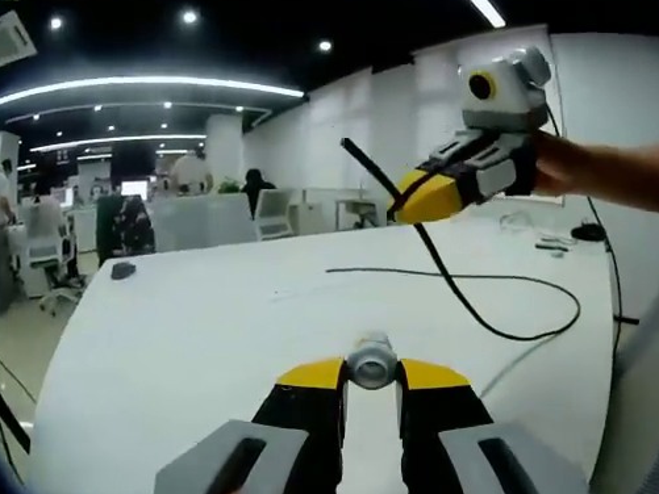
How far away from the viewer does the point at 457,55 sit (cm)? about 238.0 centimeters
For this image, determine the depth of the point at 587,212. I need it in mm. about 1636 millimeters
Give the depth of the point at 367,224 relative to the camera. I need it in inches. about 145.1 inches
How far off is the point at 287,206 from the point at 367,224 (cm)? about 111.7 centimeters
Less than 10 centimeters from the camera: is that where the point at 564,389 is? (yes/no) no
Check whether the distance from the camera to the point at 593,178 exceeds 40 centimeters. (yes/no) no
